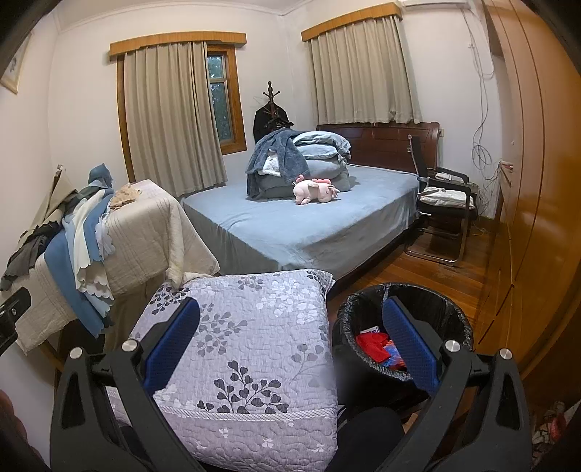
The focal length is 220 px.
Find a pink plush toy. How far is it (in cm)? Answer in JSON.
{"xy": [317, 189], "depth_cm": 146.7}
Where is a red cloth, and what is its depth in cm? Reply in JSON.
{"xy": [372, 343], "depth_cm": 50.0}
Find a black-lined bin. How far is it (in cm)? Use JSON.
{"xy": [366, 384], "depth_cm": 37.0}
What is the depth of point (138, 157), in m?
1.99
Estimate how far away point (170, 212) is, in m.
0.71
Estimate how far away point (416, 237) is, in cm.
180.9
